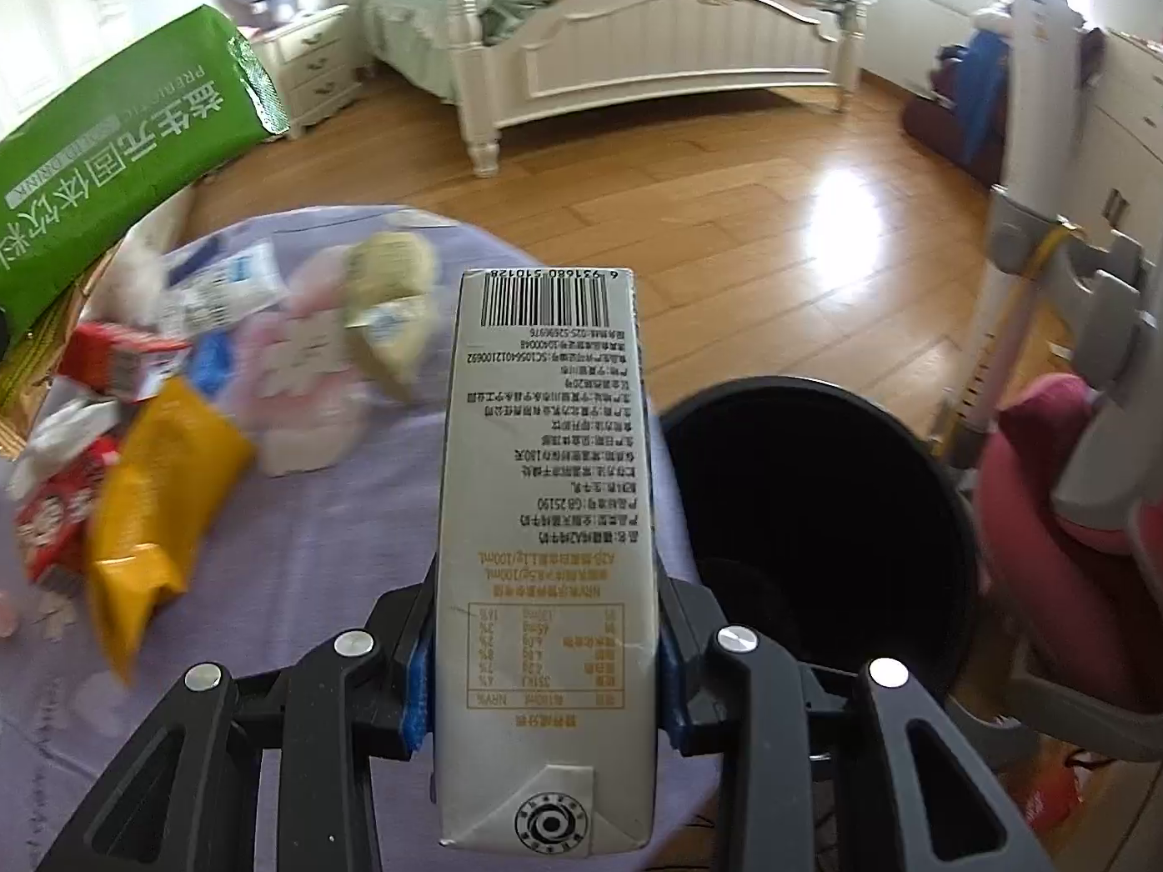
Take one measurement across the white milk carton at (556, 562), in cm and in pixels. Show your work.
Actual span ~ 3.7 cm
Edge pixels: (437, 559), (656, 565)
Span in pixels = sqrt((656 - 437)**2 + (565 - 559)**2) = 219 px
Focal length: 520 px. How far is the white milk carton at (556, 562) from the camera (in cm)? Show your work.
Depth = focal length * actual span / span in pixels = 520 * 3.7 / 219 = 8.8 cm
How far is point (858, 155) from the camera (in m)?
1.503
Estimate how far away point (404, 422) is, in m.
0.215
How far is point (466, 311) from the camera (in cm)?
10.3
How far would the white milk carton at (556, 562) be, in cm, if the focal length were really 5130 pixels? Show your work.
Depth = focal length * actual span / span in pixels = 5130 * 3.7 / 219 = 86.7 cm
